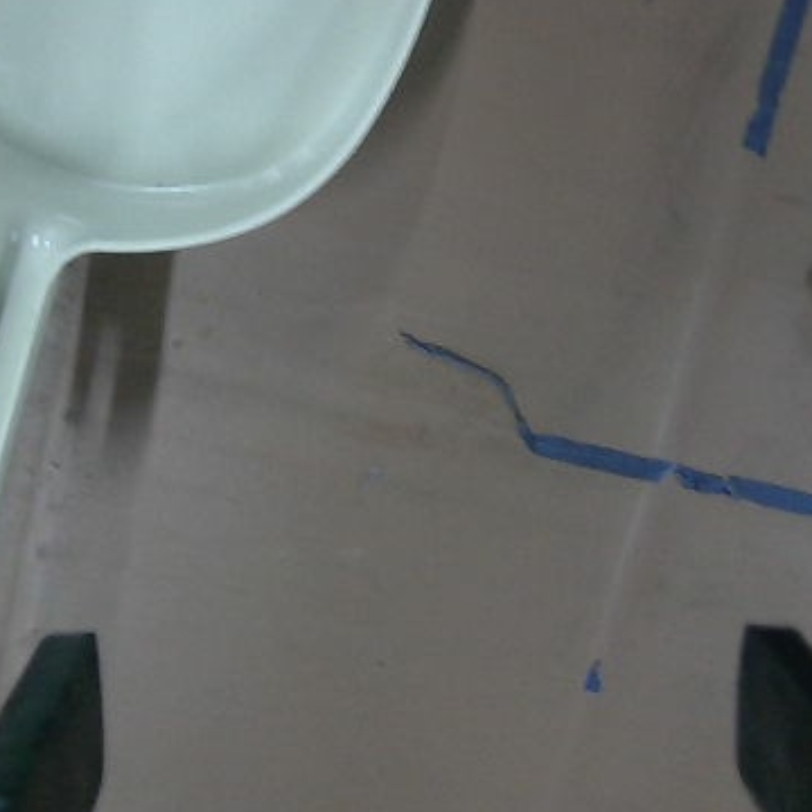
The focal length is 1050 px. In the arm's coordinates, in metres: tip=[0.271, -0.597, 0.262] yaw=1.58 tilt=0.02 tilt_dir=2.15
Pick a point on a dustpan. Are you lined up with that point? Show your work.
Dustpan: at (104, 1)
Going straight down, the gripper lands at: (358, 353)
Error right in the picture ≈ -0.094 m
Error up in the picture ≈ 0.142 m
Picture right, in the arm's axes = (cos(yaw), sin(yaw)) = (cos(1.58), sin(1.58)) = (-0.009, 1.000)
Picture up, in the arm's axes = (-sin(yaw), cos(yaw)) = (-1.000, -0.009)
Move = error right * picture right + error up * picture up = -0.094 * (-0.009, 1.000) + 0.142 * (-1.000, -0.009) = (-0.141, -0.095) m
Target = tip + move = (0.271, -0.597) + (-0.141, -0.095) = (0.130, -0.692) m
Distance to move = sqrt((-0.141)^2 + (-0.095)^2) = 0.170 m
Lined up (within 0.02 m)? 0.170 >= 0.02, so no
